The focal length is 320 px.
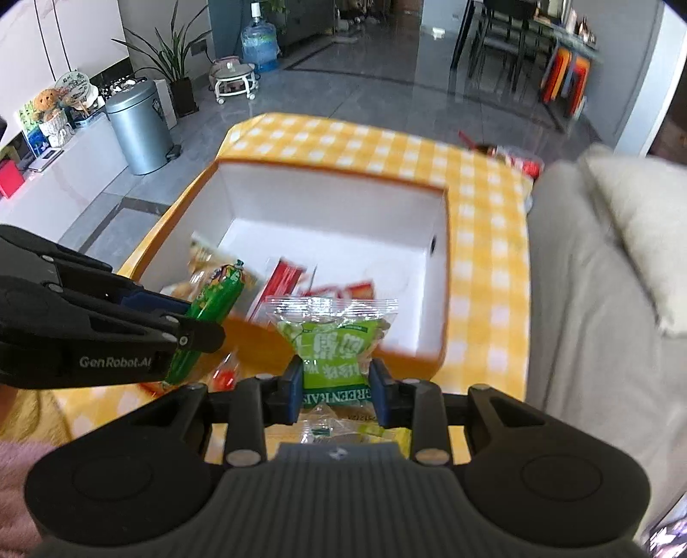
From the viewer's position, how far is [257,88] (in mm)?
1688

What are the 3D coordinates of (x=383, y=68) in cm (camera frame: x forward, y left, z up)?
(202.0, -33.2, 168.9)

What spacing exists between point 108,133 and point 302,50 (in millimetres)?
2008

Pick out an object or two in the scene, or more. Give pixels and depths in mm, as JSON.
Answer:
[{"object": "green raisin packet", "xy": [333, 344], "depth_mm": 137}, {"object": "table", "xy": [485, 241], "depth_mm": 452}]

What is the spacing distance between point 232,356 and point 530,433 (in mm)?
283

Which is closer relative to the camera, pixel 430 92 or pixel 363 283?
pixel 363 283

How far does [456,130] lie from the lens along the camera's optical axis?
1476 mm

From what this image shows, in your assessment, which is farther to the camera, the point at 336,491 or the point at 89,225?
the point at 89,225

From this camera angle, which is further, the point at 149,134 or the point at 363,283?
the point at 149,134

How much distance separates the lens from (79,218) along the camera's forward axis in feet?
3.53

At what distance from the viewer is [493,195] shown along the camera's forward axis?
0.52 metres

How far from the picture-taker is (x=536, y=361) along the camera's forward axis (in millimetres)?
518

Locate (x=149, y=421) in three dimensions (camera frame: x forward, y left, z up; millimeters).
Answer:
(66, 48, -33)

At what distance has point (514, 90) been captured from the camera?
200.9 cm

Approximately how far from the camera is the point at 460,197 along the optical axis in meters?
0.51

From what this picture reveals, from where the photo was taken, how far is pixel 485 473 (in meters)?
0.05

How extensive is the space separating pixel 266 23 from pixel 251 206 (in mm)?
2214

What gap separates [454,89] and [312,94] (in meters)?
1.02
